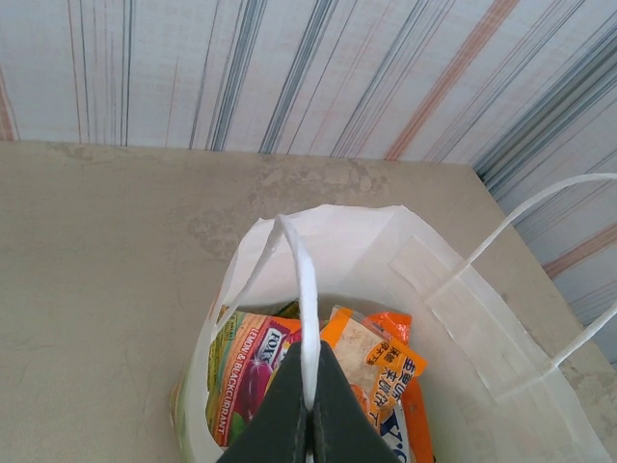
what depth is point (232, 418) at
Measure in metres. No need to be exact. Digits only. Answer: 0.23
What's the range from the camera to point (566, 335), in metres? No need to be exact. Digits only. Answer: 0.64
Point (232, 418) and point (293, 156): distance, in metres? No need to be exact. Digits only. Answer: 0.47
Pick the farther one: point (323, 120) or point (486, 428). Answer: point (323, 120)
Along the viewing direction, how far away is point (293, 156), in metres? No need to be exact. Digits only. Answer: 0.64
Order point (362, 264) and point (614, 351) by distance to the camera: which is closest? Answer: point (362, 264)
